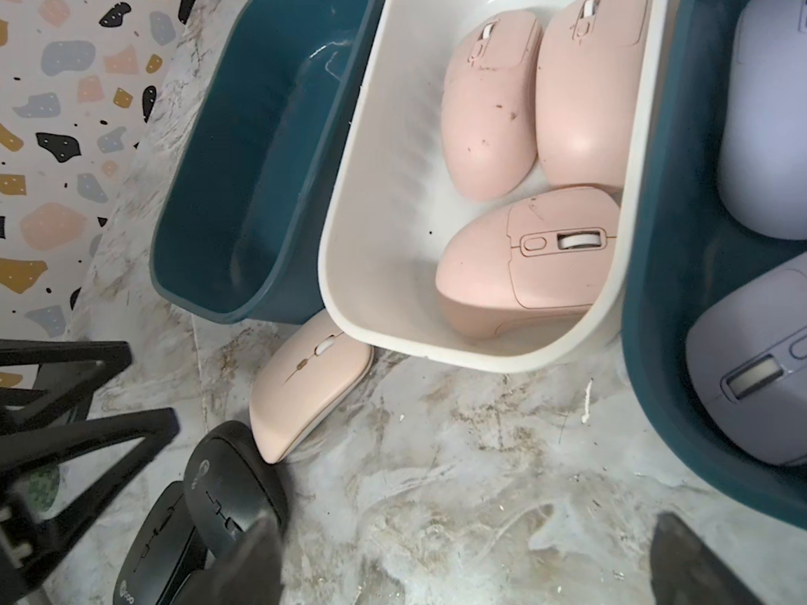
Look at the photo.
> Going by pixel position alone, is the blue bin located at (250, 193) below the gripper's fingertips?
no
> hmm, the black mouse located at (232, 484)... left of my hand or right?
left
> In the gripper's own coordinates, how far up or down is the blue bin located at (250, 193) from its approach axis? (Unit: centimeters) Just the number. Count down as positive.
3.2
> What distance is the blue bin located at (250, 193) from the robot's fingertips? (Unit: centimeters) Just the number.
36.7
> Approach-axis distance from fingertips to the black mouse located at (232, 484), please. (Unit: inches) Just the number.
5.9
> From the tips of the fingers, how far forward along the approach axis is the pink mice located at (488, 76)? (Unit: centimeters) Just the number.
21.1
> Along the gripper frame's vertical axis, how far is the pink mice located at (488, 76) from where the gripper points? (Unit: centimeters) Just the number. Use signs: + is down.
-6.3
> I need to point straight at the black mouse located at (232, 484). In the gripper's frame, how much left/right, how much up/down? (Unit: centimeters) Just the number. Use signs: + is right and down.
-15.2, 15.9
